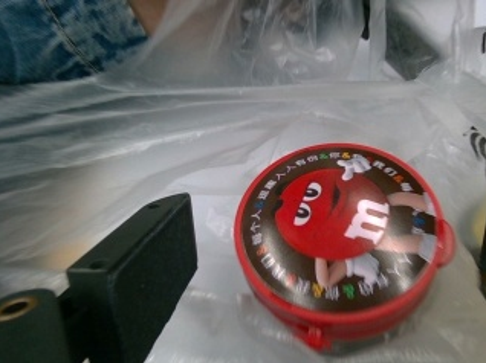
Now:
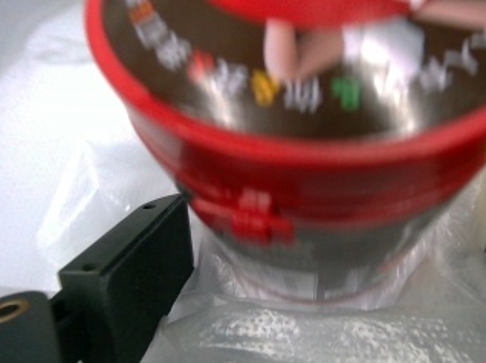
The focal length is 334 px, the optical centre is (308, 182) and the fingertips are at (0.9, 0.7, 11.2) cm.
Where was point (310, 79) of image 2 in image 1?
[334, 285]
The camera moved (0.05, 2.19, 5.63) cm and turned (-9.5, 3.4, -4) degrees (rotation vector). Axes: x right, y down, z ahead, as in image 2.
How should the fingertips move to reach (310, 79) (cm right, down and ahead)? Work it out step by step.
In image 1: (334, 285)
Lens distortion: small
Without the rotation = (334, 285) rotated by (9.5, -3.4, 4) degrees = (308, 227)
Shift in y = 227 - 79 = 148 px
Pixels from centre = 227 - 182 = 45 px
Depth = (focal length * move down - pixels from centre * move ahead) / shift = (334 * 2.19 - 45 * 5.63) / 148 = (731.46 - 253.35) / 148 = 478.11 / 148 = 3.2 cm
Right of the camera = (x - centre x) * depth / focal length = (310 - 308) * 3.2 / 334 = 0.0 cm
Down from the camera = (y - centre y) * depth / focal length = (79 - 182) * 3.2 / 334 = -1.0 cm
Offset = (right, down, depth) - fingertips = (0.0, -1.0, 3.2) - (0.9, 0.7, 11.2) = (-0.9, -1.7, -8.0) cm
Between the fingers? no
